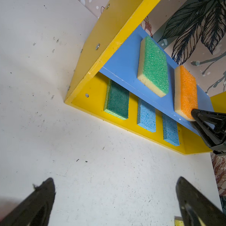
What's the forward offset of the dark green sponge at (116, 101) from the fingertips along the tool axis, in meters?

approximately 0.255 meters

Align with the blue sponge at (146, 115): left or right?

right

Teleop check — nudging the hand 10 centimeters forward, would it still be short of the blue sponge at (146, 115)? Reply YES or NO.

YES

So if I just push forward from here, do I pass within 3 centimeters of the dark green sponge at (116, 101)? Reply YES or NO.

NO

